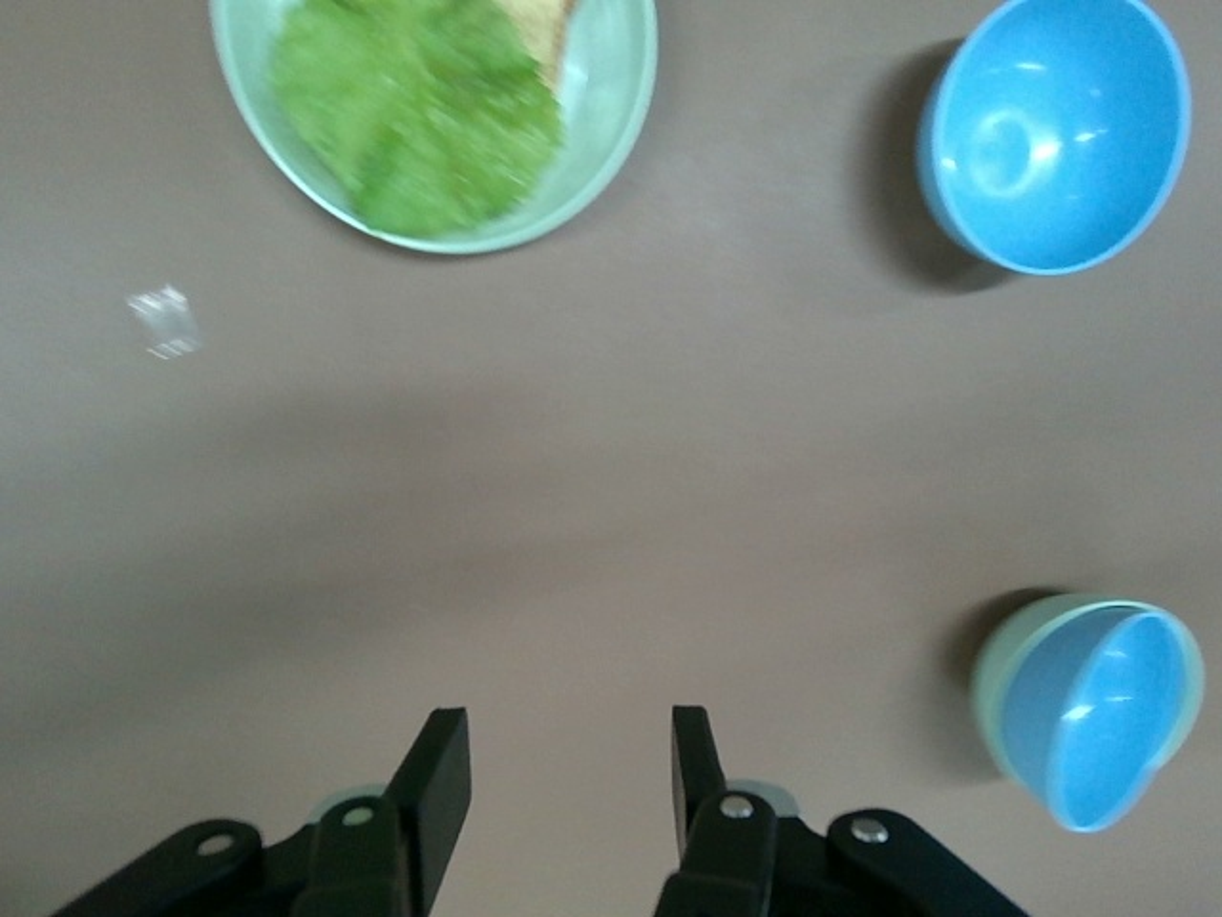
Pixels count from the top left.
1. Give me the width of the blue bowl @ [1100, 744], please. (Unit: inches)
4.9
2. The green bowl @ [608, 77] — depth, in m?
0.370
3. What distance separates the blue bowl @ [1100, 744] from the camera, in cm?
46.6
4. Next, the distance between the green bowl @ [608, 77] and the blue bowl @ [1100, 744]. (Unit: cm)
49.5
